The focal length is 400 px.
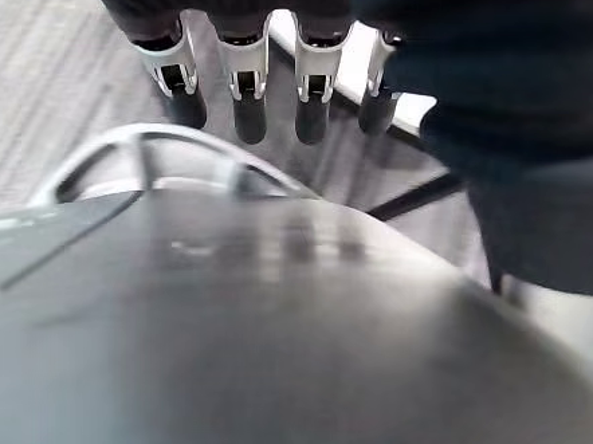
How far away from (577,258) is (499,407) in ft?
0.126

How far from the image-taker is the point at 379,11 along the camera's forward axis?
0.064 m

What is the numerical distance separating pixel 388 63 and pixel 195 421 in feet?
0.244

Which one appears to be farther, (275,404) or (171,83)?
(171,83)

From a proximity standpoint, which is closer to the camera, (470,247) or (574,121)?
(574,121)

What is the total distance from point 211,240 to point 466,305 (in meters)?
0.092

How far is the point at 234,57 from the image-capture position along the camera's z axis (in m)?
0.146

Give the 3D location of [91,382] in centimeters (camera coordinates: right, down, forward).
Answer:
(-4.2, 3.3, 8.1)

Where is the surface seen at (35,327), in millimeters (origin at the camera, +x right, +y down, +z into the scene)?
(-65, 26, 100)

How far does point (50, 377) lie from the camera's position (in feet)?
0.272

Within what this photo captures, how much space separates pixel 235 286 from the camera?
0.395 feet

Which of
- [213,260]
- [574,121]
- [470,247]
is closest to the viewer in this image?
[574,121]

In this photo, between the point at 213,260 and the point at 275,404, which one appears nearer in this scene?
the point at 275,404

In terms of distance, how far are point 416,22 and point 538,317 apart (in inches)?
3.41

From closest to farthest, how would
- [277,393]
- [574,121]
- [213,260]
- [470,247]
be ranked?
[574,121] → [277,393] → [213,260] → [470,247]

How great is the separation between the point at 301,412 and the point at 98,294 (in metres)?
0.071

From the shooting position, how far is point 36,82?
2.021 feet

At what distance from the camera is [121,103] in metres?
0.624

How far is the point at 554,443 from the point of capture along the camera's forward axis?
0.234ft

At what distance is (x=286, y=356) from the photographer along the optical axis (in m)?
0.091

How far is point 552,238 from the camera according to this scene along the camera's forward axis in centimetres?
8.9

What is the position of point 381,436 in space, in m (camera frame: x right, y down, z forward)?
(0.015, 0.038, 0.071)

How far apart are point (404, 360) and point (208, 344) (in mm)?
45
